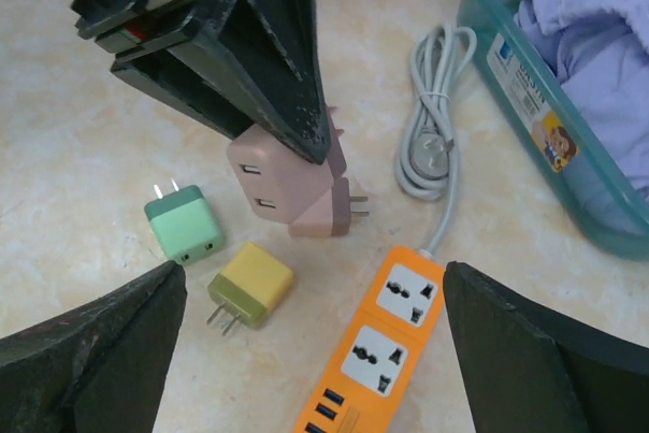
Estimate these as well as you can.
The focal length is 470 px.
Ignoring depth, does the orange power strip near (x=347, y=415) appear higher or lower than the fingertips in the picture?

lower

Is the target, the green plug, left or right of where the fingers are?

left

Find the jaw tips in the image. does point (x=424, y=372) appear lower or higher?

lower

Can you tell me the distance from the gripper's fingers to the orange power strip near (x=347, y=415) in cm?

around 16.3 centimetres

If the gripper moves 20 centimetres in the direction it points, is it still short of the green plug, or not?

no

